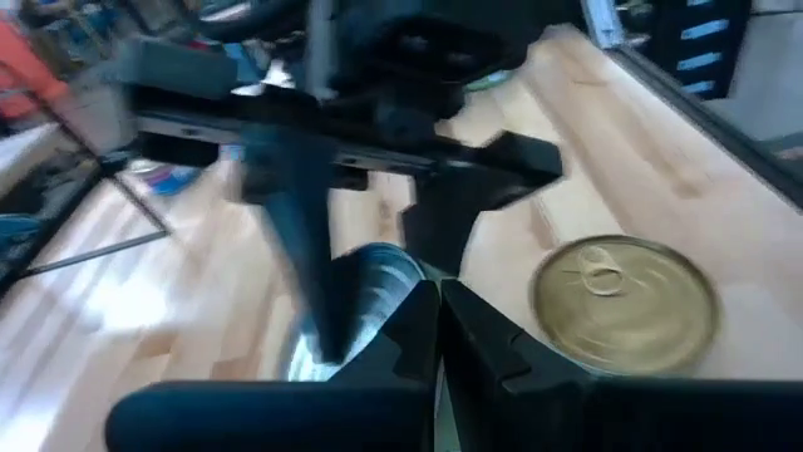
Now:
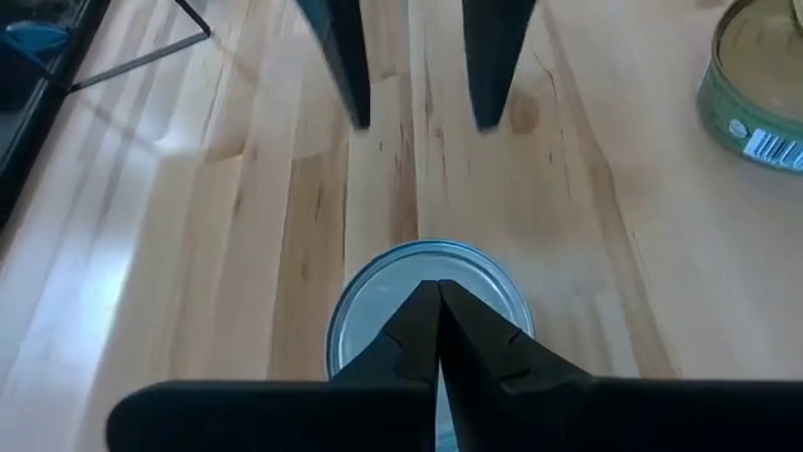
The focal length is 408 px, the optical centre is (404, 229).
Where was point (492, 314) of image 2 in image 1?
on the gripper
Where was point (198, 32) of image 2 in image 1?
[157, 230]
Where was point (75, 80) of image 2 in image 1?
[31, 266]
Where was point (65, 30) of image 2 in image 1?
[40, 221]
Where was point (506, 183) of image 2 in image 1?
hidden
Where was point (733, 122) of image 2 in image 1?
hidden
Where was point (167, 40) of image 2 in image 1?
[129, 235]
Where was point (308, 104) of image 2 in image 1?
[237, 306]
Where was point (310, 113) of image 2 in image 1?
[238, 315]
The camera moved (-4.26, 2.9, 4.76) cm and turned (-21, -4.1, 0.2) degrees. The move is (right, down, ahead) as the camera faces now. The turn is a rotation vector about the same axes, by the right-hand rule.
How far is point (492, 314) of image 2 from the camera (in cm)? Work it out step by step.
Match in image 1: it moves with the camera, so can't triangulate
Depth ~ 8.3 cm
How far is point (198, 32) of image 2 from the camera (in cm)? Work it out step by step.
Match in image 1: (157, 230)
Lens distortion: small
Without the rotation = (157, 230) rotated by (21, 4.1, -0.2) degrees = (180, 78)
Parallax in y = 78 - 32 = 46 px
Pixels from centre = 78 - 229 = -151 px
Depth = (focal length * move down - pixels from centre * move ahead) / parallax = (408 * 2.9 - (-151) * 4.76) / 46 = (1183.2 - (-718.76)) / 46 = 1901.96 / 46 = 41.3 cm
